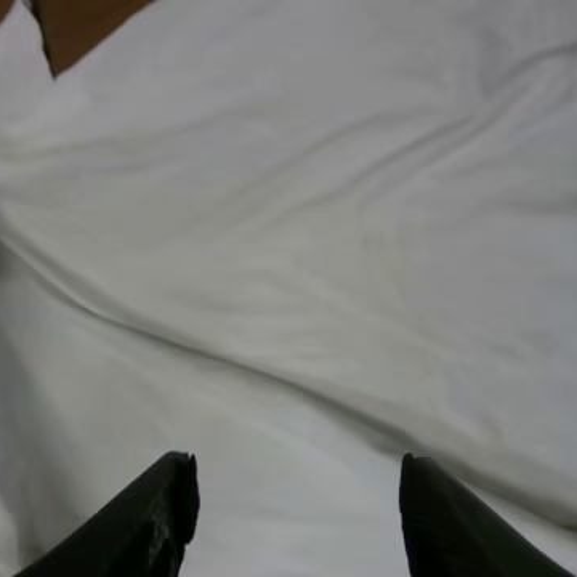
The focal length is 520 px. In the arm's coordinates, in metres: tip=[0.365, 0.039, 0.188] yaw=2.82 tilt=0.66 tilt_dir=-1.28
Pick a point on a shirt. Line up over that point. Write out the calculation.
Shirt: at (319, 241)
Spot straight below the gripper: (453, 388)
Error right in the image ≈ -0.077 m
Error up in the image ≈ 0.085 m
Image right, in the arm's axes = (cos(yaw), sin(yaw)) = (cos(2.82), sin(2.82)) = (-0.949, 0.316)
Image up, in the arm's axes = (-sin(yaw), cos(yaw)) = (-0.316, -0.949)
Move = error right × image right + error up × image up = -0.077 × (-0.949, 0.316) + 0.085 × (-0.316, -0.949) = (0.046, -0.105) m
Goal = tip + move = (0.365, 0.039) + (0.046, -0.105) = (0.411, -0.066) m
Length of the move = √(0.046² + (-0.105)²) = 0.115 m
Already lined up (within 0.02 m)? 0.115 ≥ 0.02, so no
